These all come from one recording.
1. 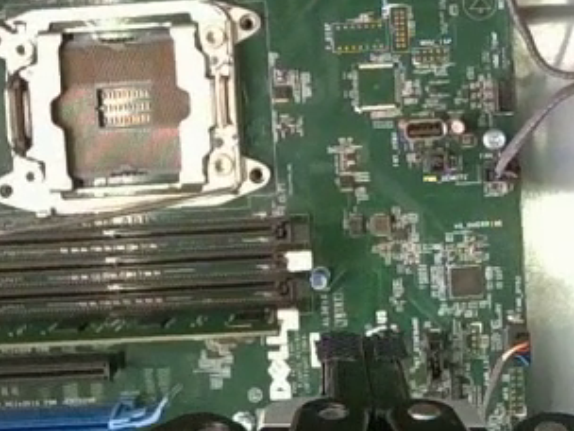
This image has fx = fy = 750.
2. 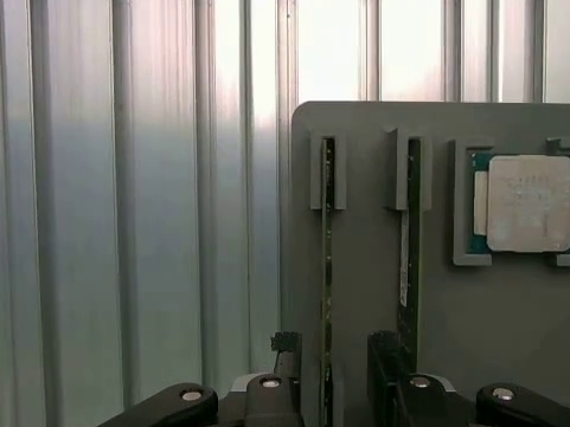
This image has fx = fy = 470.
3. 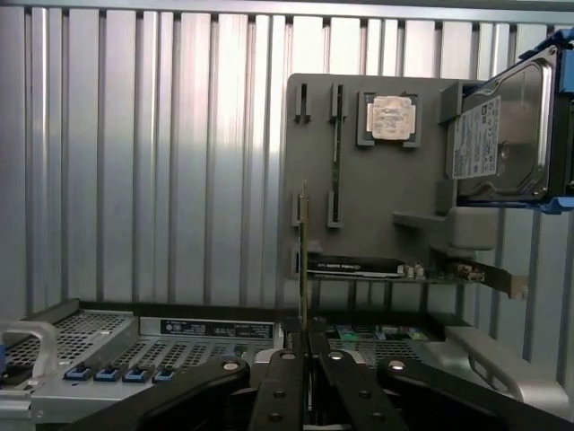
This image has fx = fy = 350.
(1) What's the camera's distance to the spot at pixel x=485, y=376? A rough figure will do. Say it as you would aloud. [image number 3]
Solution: twenty-seven centimetres
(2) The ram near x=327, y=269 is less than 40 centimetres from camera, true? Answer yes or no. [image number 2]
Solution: yes
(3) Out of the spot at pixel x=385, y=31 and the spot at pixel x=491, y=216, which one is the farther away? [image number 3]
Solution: the spot at pixel x=385, y=31
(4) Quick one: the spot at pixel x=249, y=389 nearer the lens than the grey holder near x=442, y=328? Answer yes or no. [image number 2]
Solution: yes
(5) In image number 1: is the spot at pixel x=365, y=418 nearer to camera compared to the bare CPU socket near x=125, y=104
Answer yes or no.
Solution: yes
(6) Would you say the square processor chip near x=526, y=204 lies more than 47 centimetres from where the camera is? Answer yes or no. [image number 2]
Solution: no
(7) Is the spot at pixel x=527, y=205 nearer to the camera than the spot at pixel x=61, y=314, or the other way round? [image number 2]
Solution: the spot at pixel x=527, y=205
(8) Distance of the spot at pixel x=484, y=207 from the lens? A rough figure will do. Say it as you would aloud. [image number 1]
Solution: twenty-seven centimetres
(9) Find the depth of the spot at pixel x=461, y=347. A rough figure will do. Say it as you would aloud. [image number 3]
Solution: thirty centimetres
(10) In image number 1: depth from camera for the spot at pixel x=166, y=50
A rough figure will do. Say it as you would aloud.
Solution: twenty-seven centimetres
